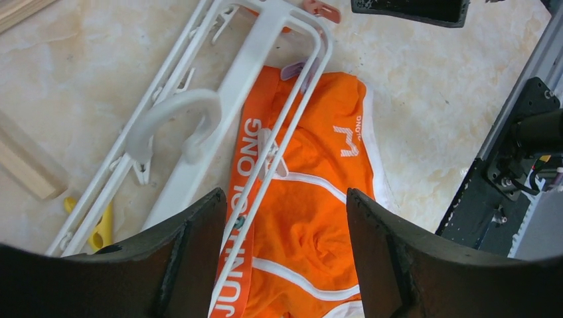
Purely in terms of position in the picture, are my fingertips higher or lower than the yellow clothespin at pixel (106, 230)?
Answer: The fingertips are higher in the picture.
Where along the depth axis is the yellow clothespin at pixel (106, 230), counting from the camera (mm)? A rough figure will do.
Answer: Depth: 248 mm.
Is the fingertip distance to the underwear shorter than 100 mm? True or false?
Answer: False
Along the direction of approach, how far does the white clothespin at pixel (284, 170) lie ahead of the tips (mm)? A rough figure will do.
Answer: Something like 103 mm.
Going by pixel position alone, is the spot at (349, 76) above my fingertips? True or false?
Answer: True.
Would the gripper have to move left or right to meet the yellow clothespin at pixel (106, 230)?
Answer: I'm going with left.
